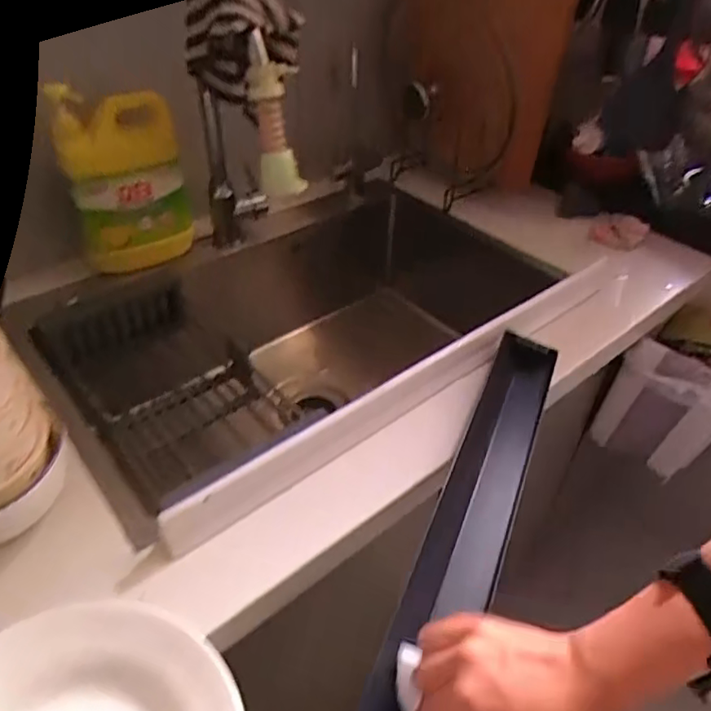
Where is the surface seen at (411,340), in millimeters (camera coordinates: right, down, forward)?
(102, -28, 1087)

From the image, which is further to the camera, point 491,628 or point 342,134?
point 342,134

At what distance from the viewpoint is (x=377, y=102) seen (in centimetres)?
100.4

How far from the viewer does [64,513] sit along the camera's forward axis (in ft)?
1.738

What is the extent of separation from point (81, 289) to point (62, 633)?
0.481 m

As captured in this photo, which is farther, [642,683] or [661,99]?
[661,99]

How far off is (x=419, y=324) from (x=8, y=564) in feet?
2.389

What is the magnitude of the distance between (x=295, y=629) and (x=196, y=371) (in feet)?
1.258

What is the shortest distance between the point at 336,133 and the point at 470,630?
101.9 cm

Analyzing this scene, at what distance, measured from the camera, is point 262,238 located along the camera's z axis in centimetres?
92.9

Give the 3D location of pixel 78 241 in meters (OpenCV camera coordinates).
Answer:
(-0.366, -0.151, 0.785)

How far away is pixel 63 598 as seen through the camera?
0.518 meters

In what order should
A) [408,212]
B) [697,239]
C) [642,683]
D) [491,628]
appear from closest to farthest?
[642,683] < [491,628] < [697,239] < [408,212]

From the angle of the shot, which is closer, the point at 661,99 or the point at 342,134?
the point at 661,99

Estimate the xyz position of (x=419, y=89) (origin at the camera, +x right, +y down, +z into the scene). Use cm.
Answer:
(9.6, -39.9, 88.7)

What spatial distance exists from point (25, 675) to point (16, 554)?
0.459 ft

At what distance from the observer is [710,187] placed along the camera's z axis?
2.845 feet

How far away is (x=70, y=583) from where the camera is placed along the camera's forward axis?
524 mm

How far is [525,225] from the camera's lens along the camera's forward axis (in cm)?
99.1

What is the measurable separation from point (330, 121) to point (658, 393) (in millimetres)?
768

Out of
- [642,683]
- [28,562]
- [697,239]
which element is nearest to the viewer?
[642,683]

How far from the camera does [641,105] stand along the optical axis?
85.2cm

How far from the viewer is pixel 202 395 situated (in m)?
0.729
